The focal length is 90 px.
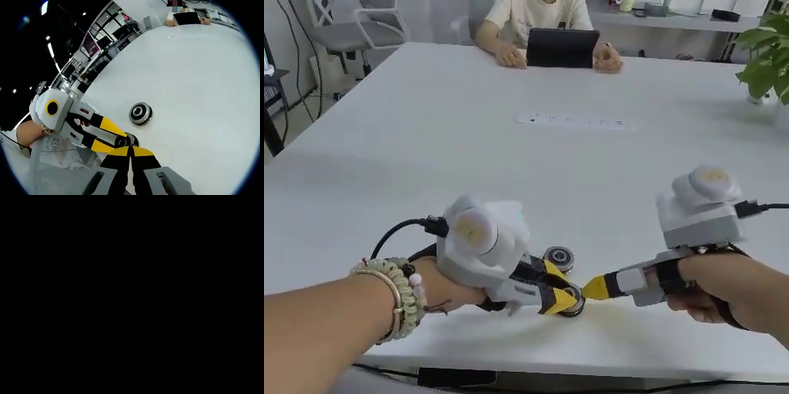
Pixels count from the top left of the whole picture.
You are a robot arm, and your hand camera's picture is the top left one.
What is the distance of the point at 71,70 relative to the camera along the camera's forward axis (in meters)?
2.687

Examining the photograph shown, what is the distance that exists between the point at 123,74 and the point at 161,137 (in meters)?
0.282

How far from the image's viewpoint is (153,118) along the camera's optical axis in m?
0.151

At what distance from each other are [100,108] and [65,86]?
488.2cm

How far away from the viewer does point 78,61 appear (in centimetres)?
389.5

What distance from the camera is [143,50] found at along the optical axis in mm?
388

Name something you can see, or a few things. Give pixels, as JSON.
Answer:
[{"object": "dark rubber ring", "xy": [126, 140]}]

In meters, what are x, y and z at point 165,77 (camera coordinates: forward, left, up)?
(0.191, -0.084, 0.065)

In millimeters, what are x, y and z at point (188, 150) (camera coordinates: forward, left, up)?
(87, -81, -64)

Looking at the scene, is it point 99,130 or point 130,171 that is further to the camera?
point 99,130

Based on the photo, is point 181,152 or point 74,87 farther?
point 74,87

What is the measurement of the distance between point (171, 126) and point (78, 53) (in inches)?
222.55

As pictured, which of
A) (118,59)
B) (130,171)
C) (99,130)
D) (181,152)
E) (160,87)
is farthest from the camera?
(118,59)

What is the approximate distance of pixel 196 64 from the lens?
0.152 metres

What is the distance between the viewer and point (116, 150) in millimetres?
86

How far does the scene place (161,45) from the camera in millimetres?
307

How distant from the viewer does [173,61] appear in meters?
0.205

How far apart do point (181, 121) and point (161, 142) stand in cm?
4.7
